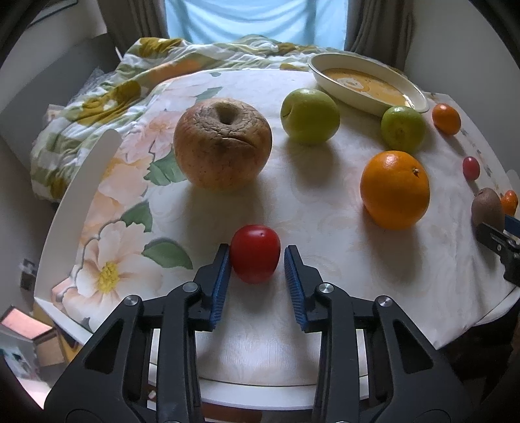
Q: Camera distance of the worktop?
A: 12.5 cm
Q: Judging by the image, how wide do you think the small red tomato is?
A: 2.8 cm
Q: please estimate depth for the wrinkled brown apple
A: 10.9 cm
